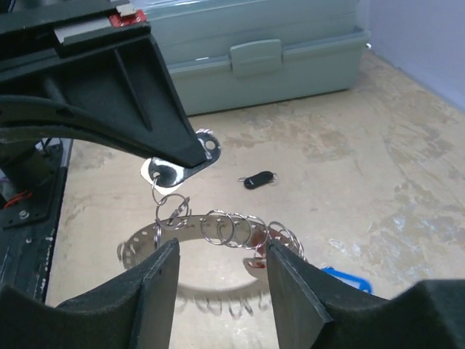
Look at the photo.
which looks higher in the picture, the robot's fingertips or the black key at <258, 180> the black key at <258, 180>
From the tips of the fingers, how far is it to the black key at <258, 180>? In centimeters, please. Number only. 35.4
